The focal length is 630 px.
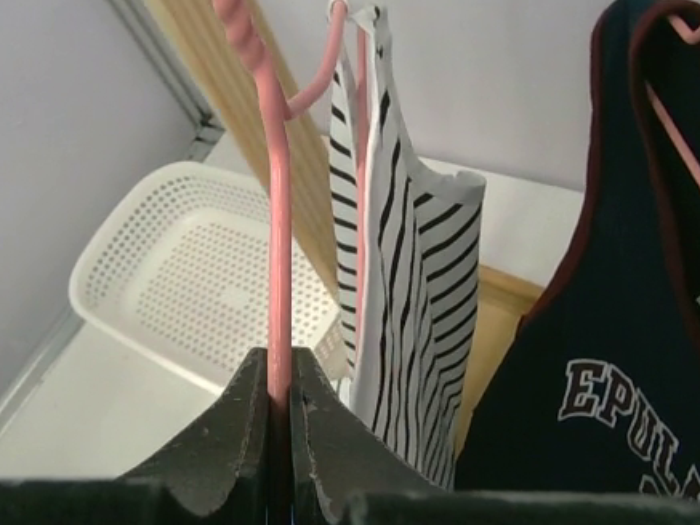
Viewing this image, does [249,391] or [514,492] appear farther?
[514,492]

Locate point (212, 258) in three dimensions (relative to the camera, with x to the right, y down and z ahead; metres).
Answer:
(-0.180, -0.005, 0.808)

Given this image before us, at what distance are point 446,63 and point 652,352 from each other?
0.398m

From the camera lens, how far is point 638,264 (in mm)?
341

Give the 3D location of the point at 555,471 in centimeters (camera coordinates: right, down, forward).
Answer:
(15.3, 15.7, 48.1)

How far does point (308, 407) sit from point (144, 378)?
2.278 ft

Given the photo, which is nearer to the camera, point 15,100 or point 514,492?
point 514,492

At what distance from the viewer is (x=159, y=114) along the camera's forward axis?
949mm

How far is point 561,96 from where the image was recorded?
2.021ft

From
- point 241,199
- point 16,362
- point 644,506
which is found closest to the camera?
point 644,506

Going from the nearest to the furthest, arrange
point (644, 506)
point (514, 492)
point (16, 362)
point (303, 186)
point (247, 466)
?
point (644, 506) → point (247, 466) → point (303, 186) → point (514, 492) → point (16, 362)

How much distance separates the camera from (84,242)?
0.910m

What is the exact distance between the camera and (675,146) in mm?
290

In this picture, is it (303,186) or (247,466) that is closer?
(247,466)

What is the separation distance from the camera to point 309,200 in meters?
0.399

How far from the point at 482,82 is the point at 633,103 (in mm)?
379

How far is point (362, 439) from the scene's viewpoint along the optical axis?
90 millimetres

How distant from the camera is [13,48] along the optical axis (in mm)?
735

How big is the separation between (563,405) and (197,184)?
0.544m

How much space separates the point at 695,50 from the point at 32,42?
74.9cm

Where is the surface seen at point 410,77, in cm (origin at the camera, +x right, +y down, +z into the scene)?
(6.6, -20.3, 69.9)

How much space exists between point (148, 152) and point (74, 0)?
0.806ft

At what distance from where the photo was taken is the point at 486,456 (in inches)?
19.19
